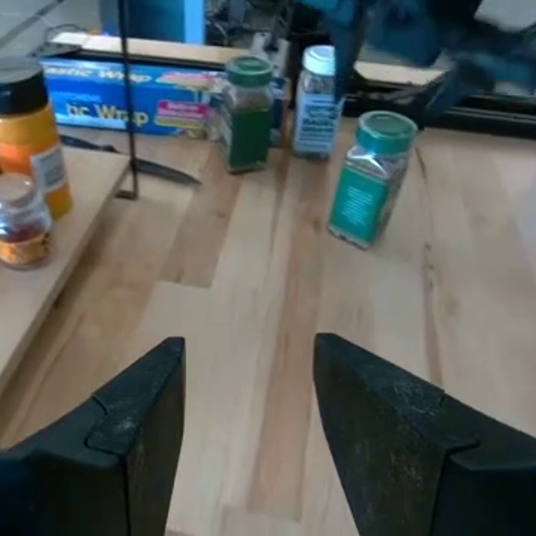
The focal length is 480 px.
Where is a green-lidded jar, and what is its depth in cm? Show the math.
Position in the image: (378, 157)
Edge pixels: (350, 240), (392, 113)
Size in the image = √((392 - 350)² + (240 - 113)²) = 134 px
True size ≈ 11.0 cm
Distance from the camera = focal length · true size / size in the image = 480 · 11.0 / 134 = 39.4 cm
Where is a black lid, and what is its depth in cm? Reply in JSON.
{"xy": [11, 79], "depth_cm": 30.6}
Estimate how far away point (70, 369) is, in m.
0.34
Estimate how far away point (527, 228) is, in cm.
45.5
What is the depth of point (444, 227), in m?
0.45
